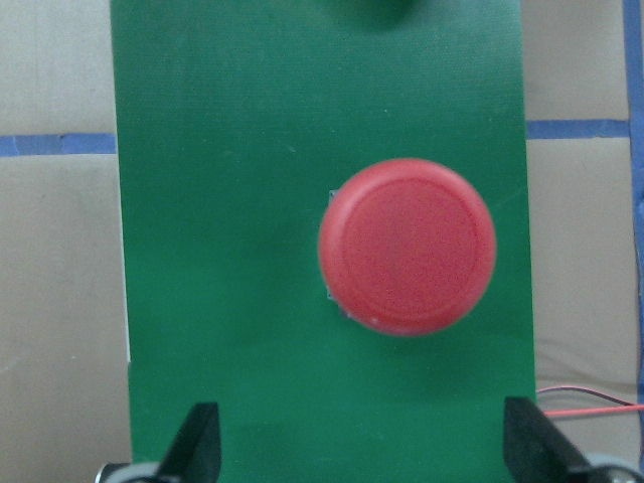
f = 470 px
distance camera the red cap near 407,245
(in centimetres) 14.4cm
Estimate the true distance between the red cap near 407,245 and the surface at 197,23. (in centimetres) 10.5cm
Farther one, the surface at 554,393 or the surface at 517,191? the surface at 554,393
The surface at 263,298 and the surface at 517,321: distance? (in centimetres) 9.2cm
